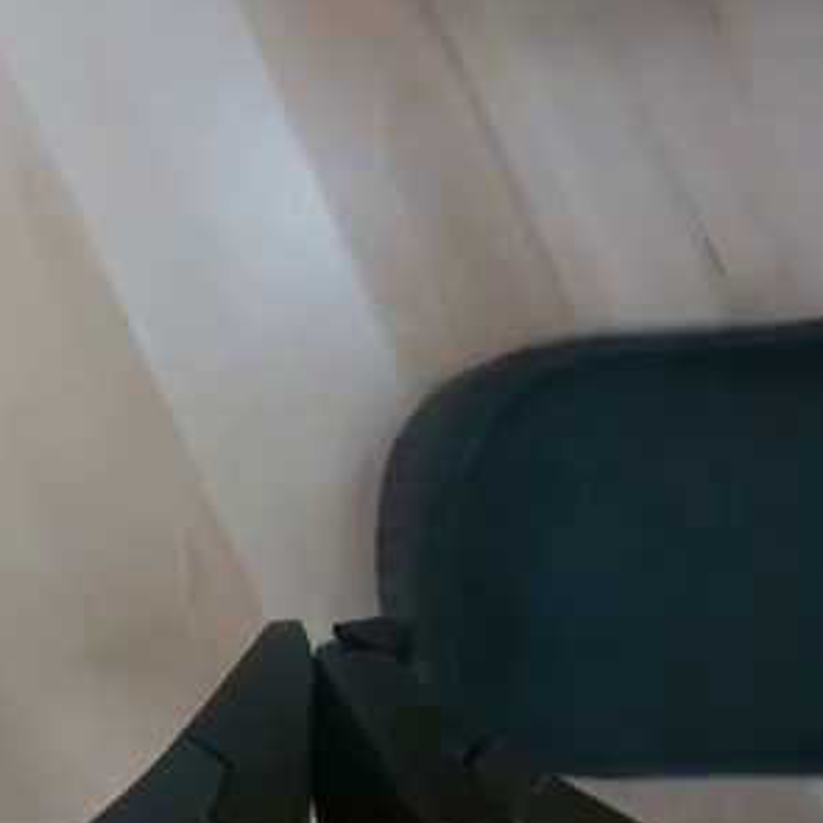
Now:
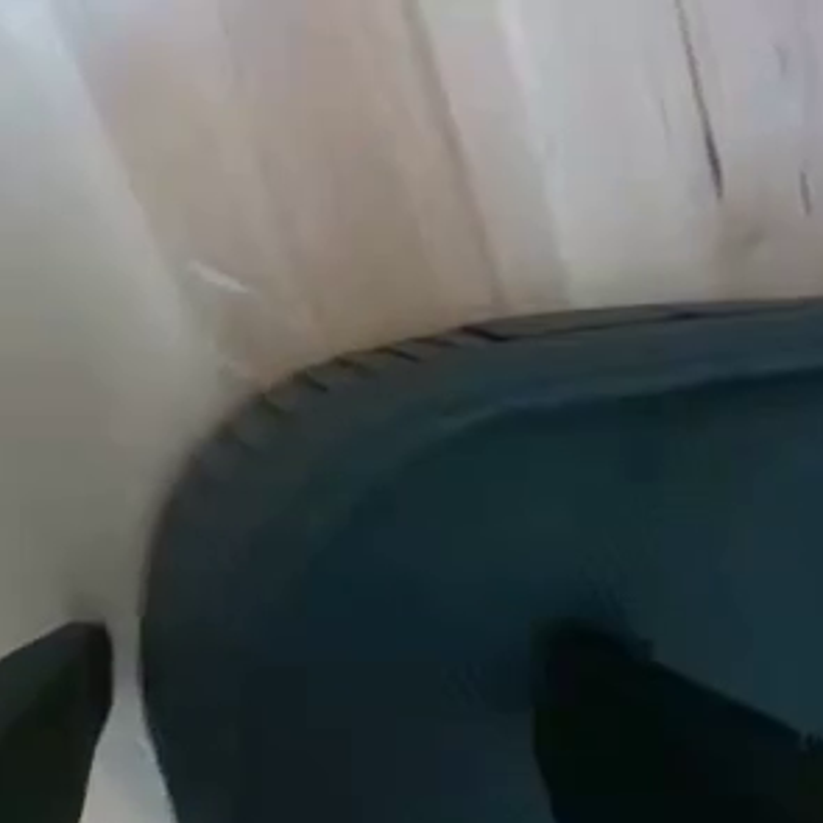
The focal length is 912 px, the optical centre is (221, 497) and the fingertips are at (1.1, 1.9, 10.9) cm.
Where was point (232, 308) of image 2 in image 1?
[409, 338]
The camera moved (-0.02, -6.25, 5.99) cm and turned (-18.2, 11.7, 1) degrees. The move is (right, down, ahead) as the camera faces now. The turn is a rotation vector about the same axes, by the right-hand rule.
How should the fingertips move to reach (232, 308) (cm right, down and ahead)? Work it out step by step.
Match in image 1: (409, 338)
Lens distortion: small
Corrected for the turn = (409, 338) rotated by (18.2, -11.7, -1) degrees = (223, 15)
Shift in y = 15 - 308 = -293 px
Pixels from centre = 15 - 497 = -482 px
Depth = (focal length · move down - pixels from centre · move ahead) / shift = (912 · (-6.25) - (-482) · 5.99) / (-293) = (-5700 - (-2887.18)) / (-293) = -2812.82 / (-293) = 9.6 cm
Right of the camera = (x - centre x) · depth / focal length = (232 - 221) · 9.6 / 912 = 0.1 cm
Down from the camera = (y - centre y) · depth / focal length = (308 - 497) · 9.6 / 912 = -2.0 cm
Offset = (right, down, depth) - fingertips = (0.1, -2.0, 9.6) - (1.1, 1.9, 10.9) = (-1.0, -3.9, -1.3) cm
Between the fingers? no
